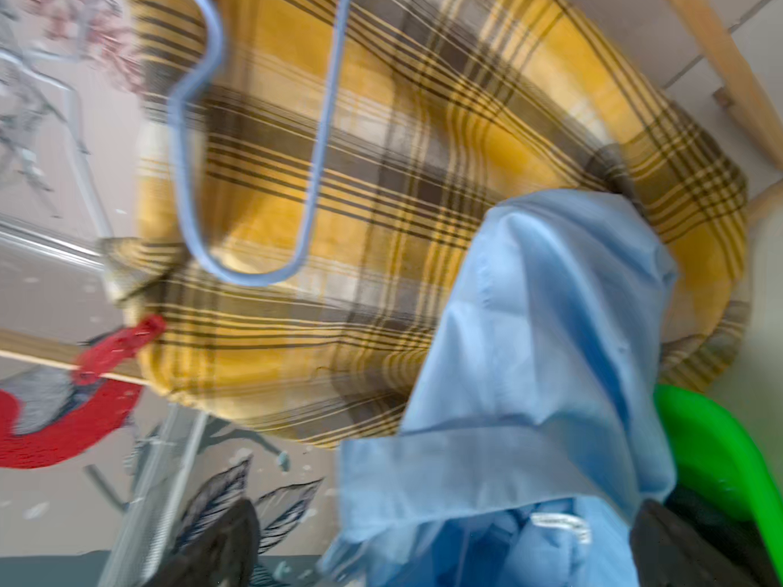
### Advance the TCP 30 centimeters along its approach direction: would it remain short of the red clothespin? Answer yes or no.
No

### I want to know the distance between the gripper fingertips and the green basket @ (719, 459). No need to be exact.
26 centimeters

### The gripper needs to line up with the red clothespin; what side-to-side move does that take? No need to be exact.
Left by 22 centimeters

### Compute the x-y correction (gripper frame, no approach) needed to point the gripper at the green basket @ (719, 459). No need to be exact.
Right by 19 centimeters and down by 12 centimeters

